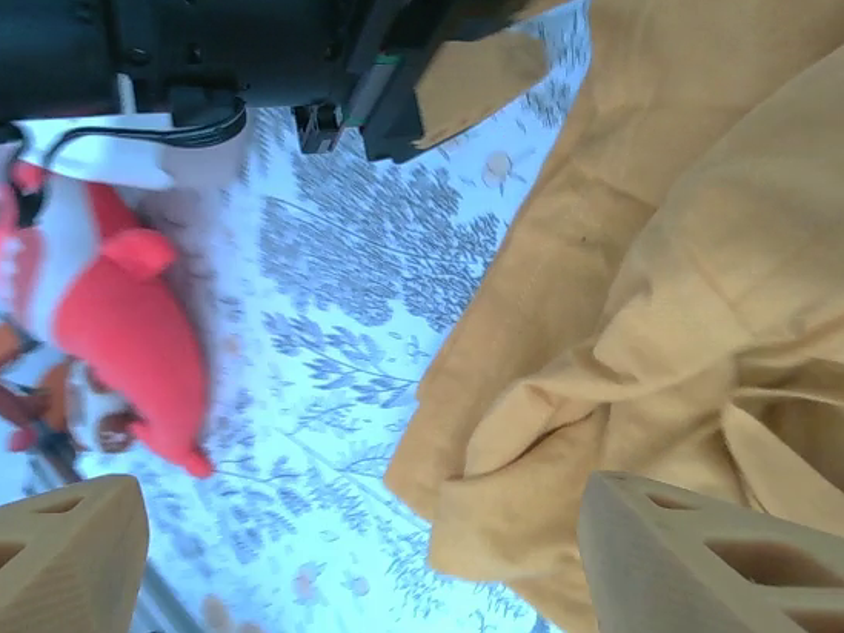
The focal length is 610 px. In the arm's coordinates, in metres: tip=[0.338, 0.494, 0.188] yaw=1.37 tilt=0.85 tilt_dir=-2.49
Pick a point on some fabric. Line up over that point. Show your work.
Fabric: at (654, 328)
Where the gripper would land: (616, 410)
Gap right in the picture ≈ 0.016 m
Gap up in the picture ≈ 0.025 m
Picture right, in the arm's axes = (cos(yaw), sin(yaw)) = (cos(1.37), sin(1.37)) = (0.199, 0.980)
Picture up, in the arm's axes = (-sin(yaw), cos(yaw)) = (-0.980, 0.199)
Move = gap right · picture right + gap up · picture up = 0.016 · (0.199, 0.980) + 0.025 · (-0.980, 0.199) = (-0.021, 0.021) m
New position = tip + move = (0.338, 0.494) + (-0.021, 0.021) = (0.317, 0.515) m
Length of the move = √((-0.021)² + 0.021²) = 0.030 m
Lined up already (within 0.02 m)? 0.030 ≥ 0.02, so no
